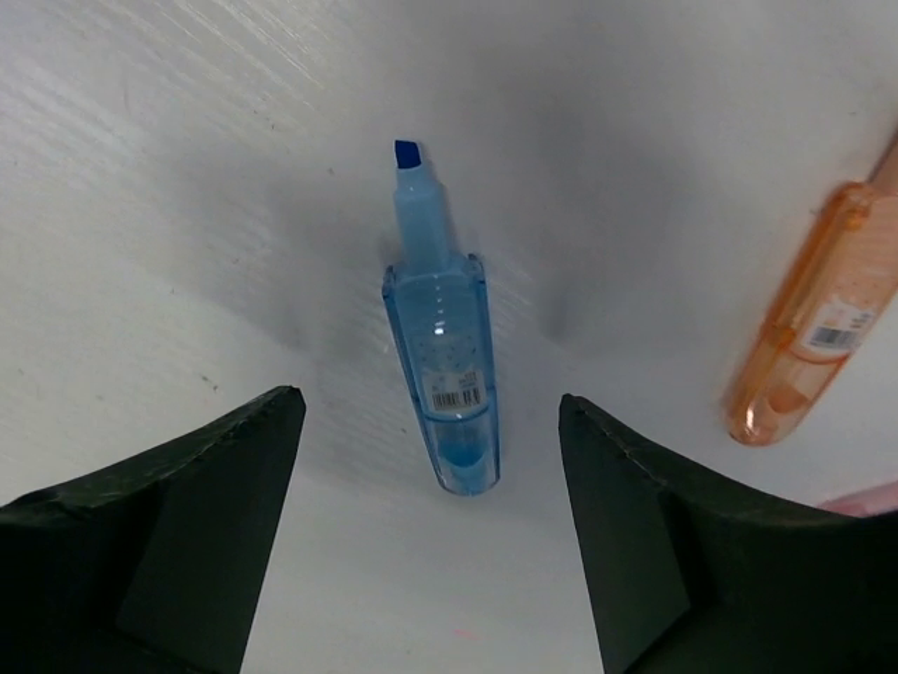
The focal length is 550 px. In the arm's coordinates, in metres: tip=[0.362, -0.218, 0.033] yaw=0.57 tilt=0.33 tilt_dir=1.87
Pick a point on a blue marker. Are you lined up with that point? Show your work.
Blue marker: at (435, 291)
Where the gripper would land: (425, 392)
Gap right in the image ~ 0.003 m
Gap up in the image ~ 0.031 m
Image right, in the arm's axes = (cos(yaw), sin(yaw)) = (cos(0.57), sin(0.57)) = (0.842, 0.540)
Image up, in the arm's axes = (-sin(yaw), cos(yaw)) = (-0.540, 0.842)
Move = gap right * image right + gap up * image up = 0.003 * (0.842, 0.540) + 0.031 * (-0.540, 0.842) = (-0.014, 0.028) m
Goal = tip + move = (0.362, -0.218) + (-0.014, 0.028) = (0.348, -0.190) m
Length of the move = sqrt((-0.014)**2 + 0.028**2) = 0.031 m
Lined up (within 0.02 m)? 0.031 >= 0.02, so no
